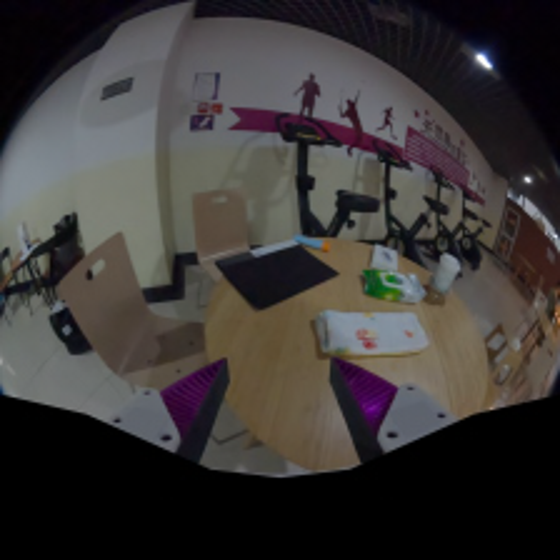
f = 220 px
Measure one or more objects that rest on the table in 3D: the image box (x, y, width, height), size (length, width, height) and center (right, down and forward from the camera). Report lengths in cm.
1. folded white towel: [315, 310, 115, 45]; [29.6, 11.7, 3.4]; [22.9, 12.8, 47.3] cm

